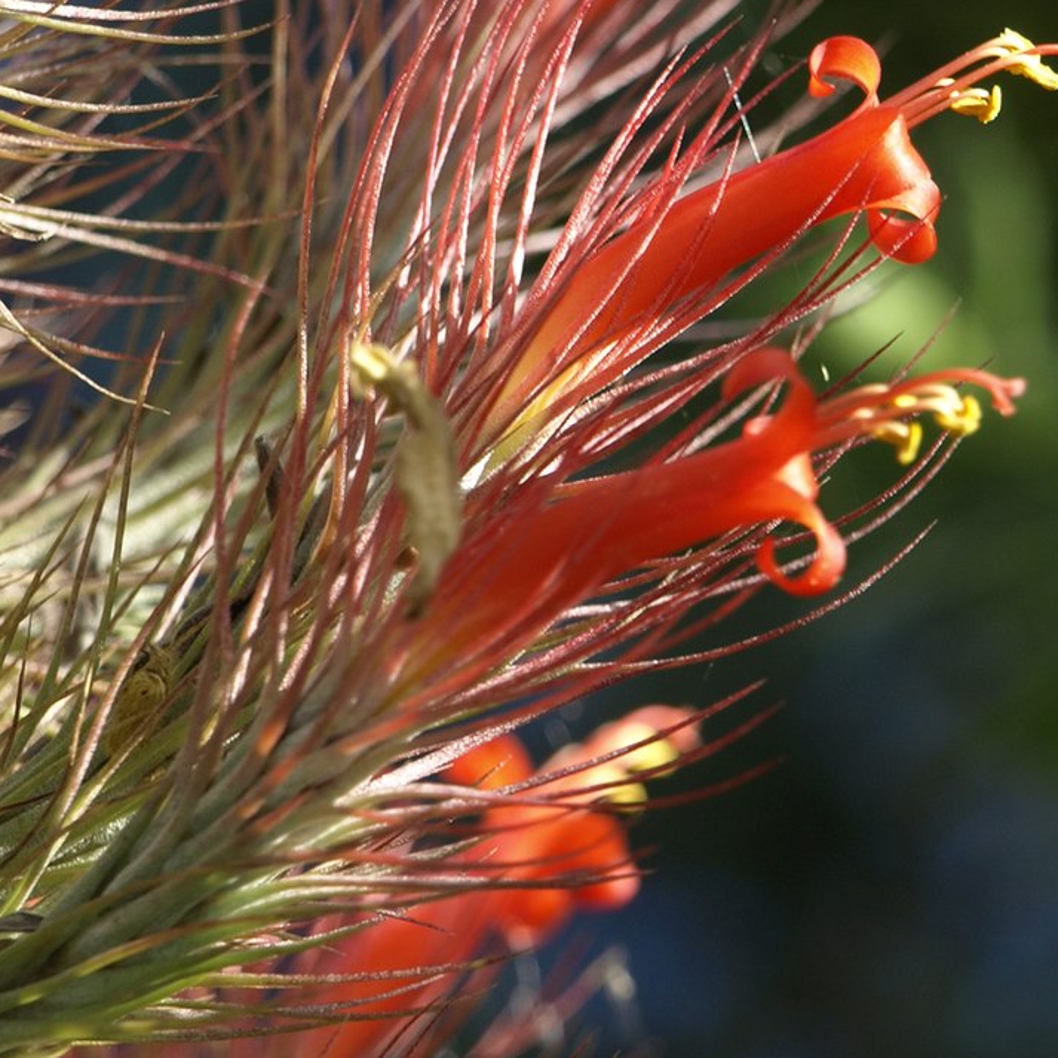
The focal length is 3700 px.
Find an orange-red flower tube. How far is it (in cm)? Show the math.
Location: (766, 214)
Edge pixels: (481, 428), (1057, 43)
Span in pixels = sqrt((1057 - 481)**2 + (428 - 43)**2) = 693 px
Actual span ~ 4.0 cm
Depth = focal length * actual span / span in pixels = 3700 * 4.0 / 693 = 21.4 cm
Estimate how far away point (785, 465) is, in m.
0.205
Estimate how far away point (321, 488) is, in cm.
20.8
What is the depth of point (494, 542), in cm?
20.0
